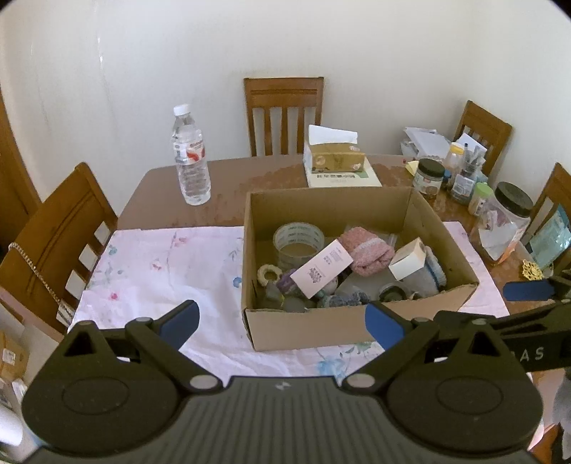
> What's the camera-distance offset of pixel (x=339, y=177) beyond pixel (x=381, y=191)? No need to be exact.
18 centimeters
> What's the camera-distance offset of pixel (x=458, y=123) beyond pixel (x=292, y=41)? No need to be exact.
28 centimeters
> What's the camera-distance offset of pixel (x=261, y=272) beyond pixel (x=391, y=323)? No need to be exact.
31 centimeters
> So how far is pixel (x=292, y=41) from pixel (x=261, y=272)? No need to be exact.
115 centimeters
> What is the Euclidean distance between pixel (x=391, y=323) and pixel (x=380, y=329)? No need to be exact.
1 centimeter
